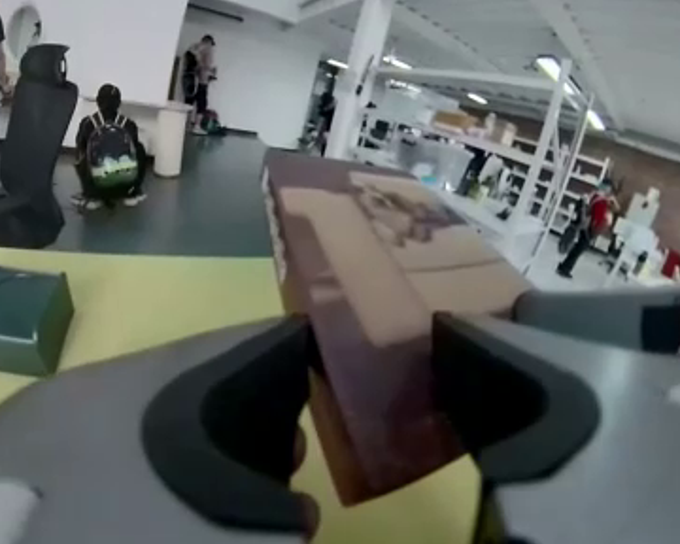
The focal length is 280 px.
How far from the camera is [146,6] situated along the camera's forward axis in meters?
1.694

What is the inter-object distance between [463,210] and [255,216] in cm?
174.6

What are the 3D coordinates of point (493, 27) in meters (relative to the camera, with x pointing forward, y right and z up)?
(2.221, 1.855, 2.772)

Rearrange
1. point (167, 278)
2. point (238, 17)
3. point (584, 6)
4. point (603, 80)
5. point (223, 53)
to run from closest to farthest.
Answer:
point (167, 278) < point (584, 6) < point (603, 80) < point (238, 17) < point (223, 53)

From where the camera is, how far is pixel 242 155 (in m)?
4.047

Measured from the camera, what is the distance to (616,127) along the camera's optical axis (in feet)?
12.133

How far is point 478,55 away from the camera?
3.257 metres

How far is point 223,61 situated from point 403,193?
577.4 centimetres

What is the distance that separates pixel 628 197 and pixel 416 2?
18.763ft

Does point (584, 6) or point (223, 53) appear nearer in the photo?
point (584, 6)

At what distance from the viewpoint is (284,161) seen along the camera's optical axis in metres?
0.212

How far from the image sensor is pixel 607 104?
9.262 ft

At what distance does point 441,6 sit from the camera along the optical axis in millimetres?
2152

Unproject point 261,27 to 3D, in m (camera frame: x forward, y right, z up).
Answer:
(3.916, -1.615, 4.407)

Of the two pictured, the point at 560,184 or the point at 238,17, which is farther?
the point at 238,17

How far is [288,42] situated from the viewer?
4.334m

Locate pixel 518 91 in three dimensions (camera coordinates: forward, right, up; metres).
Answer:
(1.372, 1.177, 1.098)

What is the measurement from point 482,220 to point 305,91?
5.324 meters

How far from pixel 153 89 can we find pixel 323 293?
3425 millimetres

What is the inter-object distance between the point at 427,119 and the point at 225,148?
11.619ft

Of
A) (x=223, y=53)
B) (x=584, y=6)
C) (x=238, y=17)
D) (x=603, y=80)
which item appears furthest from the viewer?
(x=223, y=53)

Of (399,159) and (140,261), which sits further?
(399,159)

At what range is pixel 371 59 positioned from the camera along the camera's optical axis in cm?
225.7
